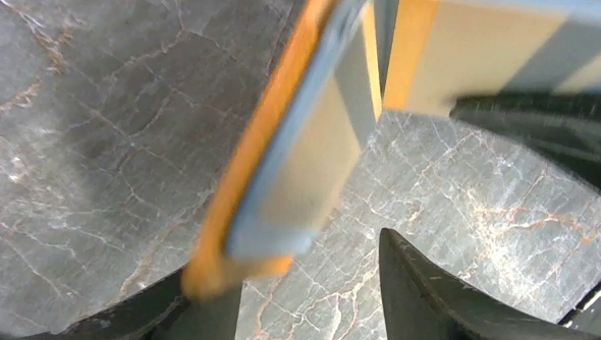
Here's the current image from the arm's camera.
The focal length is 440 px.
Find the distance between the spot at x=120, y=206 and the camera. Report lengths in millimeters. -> 154 millimeters.
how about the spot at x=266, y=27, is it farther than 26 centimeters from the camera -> No
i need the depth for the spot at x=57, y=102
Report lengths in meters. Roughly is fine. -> About 0.14 meters.
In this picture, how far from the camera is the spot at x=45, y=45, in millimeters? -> 136 millimeters from the camera.
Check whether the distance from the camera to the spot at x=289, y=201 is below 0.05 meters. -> No
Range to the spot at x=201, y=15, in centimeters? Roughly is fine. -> I'd say 15 centimeters.
